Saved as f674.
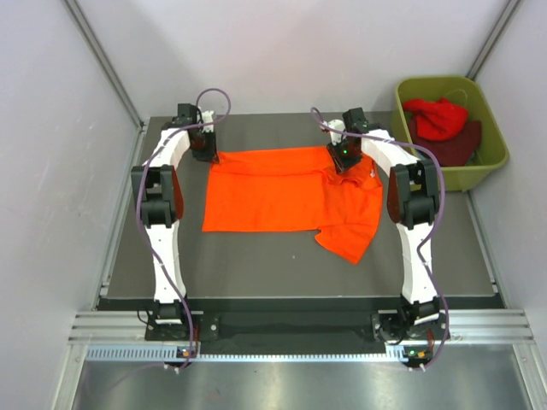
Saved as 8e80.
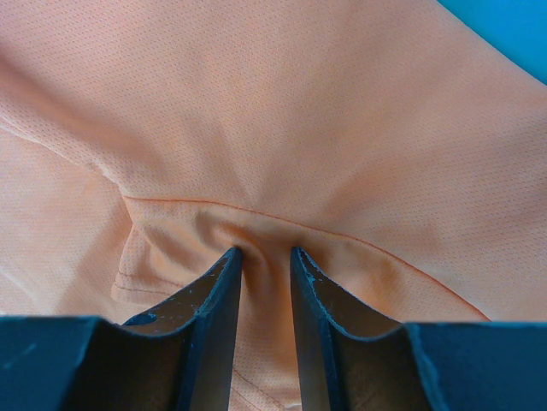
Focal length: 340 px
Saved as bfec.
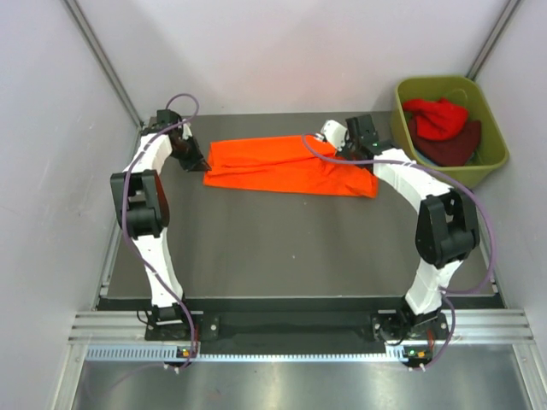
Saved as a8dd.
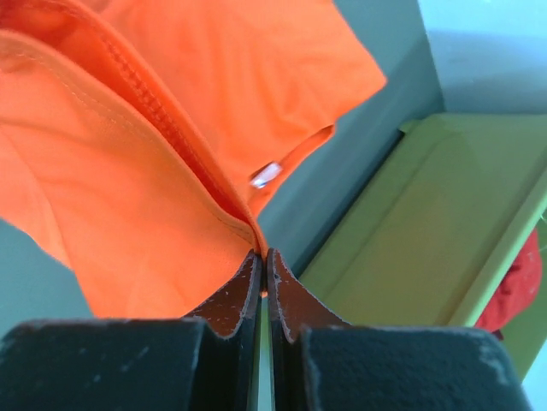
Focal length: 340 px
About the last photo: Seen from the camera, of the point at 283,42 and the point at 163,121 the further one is the point at 283,42.
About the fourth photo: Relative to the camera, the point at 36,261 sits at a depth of 20.7cm.
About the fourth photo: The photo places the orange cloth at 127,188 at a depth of 18.5cm.
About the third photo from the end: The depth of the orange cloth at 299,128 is 13.2cm.
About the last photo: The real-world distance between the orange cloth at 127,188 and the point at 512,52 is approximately 36.7cm.
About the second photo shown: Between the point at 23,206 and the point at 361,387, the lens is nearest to the point at 361,387.
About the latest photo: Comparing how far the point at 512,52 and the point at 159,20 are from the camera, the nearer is the point at 159,20.
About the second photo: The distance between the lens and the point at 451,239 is 14.4cm.
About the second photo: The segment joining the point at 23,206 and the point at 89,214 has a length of 3.2cm.
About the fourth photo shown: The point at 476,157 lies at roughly 28.5cm from the camera.
